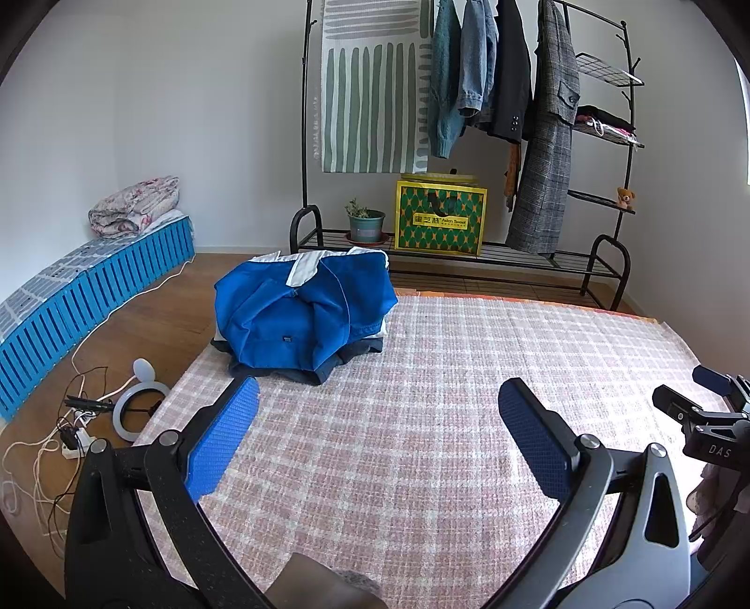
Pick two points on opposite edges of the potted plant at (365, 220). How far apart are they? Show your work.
Actual size ≈ 13.4 cm
Edges: (349, 220), (383, 221)
Size in the image = √((383 - 349)² + (221 - 220)²) = 34 px
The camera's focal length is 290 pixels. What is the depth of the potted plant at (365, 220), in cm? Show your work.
Depth = focal length × actual size / size in the image = 290 × 13.4 / 34 = 114.3 cm
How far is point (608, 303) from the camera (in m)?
1.227
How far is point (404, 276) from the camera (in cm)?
137.8
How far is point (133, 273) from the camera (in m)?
1.253
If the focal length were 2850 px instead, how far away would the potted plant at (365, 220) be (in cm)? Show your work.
Depth = focal length × actual size / size in the image = 2850 × 13.4 / 34 = 1123.2 cm
